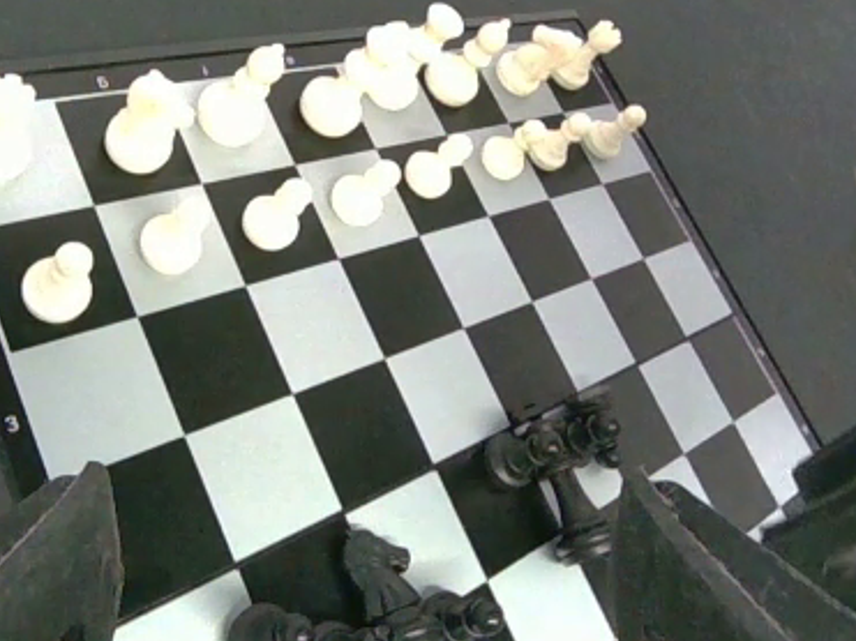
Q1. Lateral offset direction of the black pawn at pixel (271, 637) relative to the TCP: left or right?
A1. Left, judging by the image.

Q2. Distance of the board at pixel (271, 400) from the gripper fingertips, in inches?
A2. The fingertips are 5.4 in from the board at pixel (271, 400).

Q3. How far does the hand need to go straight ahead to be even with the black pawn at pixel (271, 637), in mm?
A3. 65 mm from the fingertips.

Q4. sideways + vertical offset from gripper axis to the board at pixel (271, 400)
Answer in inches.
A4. Aligning the claw with the board at pixel (271, 400) in gripper coordinates takes 1.0 in left and 2.8 in down.

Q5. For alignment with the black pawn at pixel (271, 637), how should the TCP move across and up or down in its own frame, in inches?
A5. The alignment correction needed for the black pawn at pixel (271, 637) in the gripper's own frame is 0.9 in left and 3.8 in down.

